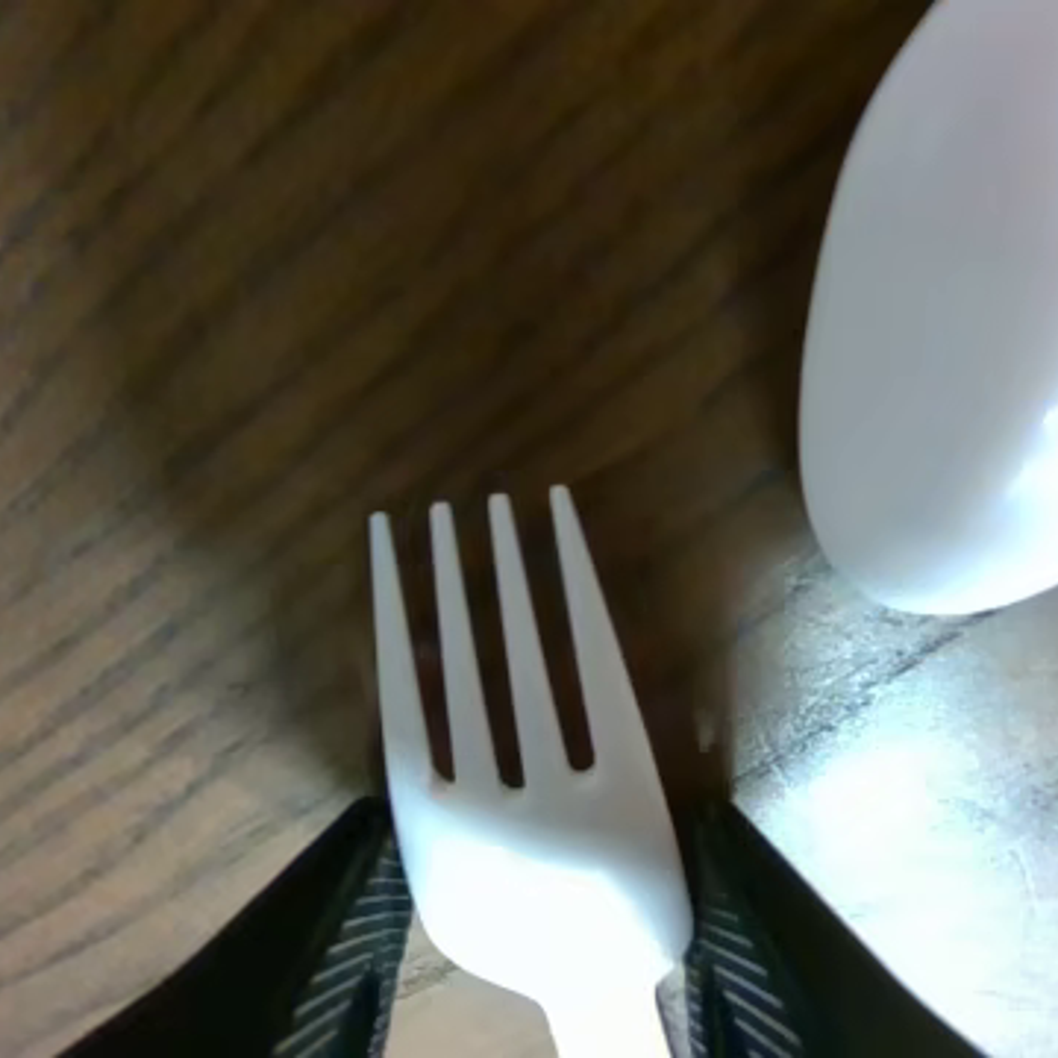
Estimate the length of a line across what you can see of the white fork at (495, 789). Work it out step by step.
Actual size ≈ 2.4 cm
Edges: (395, 812), (650, 755)
Size in pixels = sqrt((650 - 395)^2 + (812 - 755)^2) = 261 px
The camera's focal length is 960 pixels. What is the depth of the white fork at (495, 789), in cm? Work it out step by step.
Distance = focal length * actual size / size in pixels = 960 * 2.4 / 261 = 8.8 cm
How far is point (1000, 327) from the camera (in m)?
0.063
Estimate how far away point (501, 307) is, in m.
0.073
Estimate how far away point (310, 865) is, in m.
0.081
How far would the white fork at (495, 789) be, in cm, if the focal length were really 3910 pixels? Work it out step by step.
Distance = focal length * actual size / size in pixels = 3910 * 2.4 / 261 = 36.0 cm
